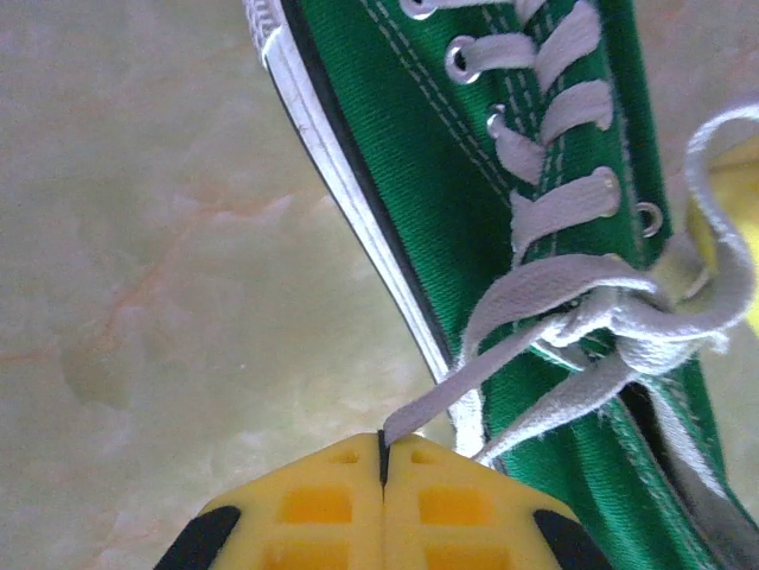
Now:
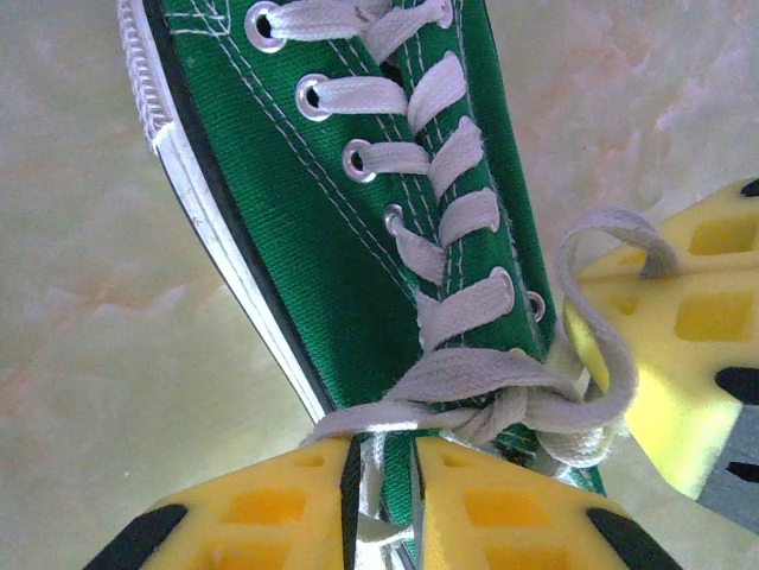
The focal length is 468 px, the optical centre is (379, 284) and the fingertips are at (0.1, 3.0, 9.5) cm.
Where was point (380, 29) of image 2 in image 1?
out of view
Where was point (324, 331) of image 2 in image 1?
[425, 234]
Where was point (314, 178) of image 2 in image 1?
[416, 81]
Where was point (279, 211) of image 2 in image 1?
[382, 114]
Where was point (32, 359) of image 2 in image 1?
[164, 258]
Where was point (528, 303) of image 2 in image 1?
[637, 212]
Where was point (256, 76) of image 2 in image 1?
out of view
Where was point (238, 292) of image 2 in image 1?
[342, 199]
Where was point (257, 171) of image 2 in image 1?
[361, 73]
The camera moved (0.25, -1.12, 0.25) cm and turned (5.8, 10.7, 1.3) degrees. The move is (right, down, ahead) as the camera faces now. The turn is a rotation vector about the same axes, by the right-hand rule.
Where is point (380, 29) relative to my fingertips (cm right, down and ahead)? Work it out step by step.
Same point in image 1: out of view, so can't triangulate
Depth ≈ 9.8 cm
Right of the camera = (x - centre x) × depth / focal length = (380 - 379) × 9.8 / 468 = 0.0 cm
Down from the camera = (y - centre y) × depth / focal length = (29 - 284) × 9.8 / 468 = -5.3 cm
Offset = (right, down, depth) - fingertips = (0.0, -5.3, 9.8) - (0.1, 3.0, 9.5) = (-0.1, -8.3, 0.3) cm
Between the fingers? no
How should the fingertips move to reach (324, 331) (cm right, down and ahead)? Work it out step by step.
Same point in image 1: (425, 234)
Lens distortion: small
With the camera's turn undone = (425, 234) rotated by (-5.8, -10.7, -1.3) degrees = (337, 282)
Shift in y = 282 - 331 = -49 px
Pixels from centre = 282 - 284 = -2 px
Depth = (focal length × move down - pixels from centre × move ahead) / shift = (468 × (-1.12) - (-2) × 0.25) / (-49) = (-524.16 - (-0.5)) / (-49) = -523.66 / (-49) = 10.7 cm
Right of the camera = (x - centre x) × depth / focal length = (324 - 379) × 10.7 / 468 = -1.3 cm
Down from the camera = (y - centre y) × depth / focal length = (331 - 284) × 10.7 / 468 = 1.1 cm
Offset = (right, down, depth) - fingertips = (-1.3, 1.1, 10.7) - (0.1, 3.0, 9.5) = (-1.4, -1.9, 1.2) cm
Between the fingers? no
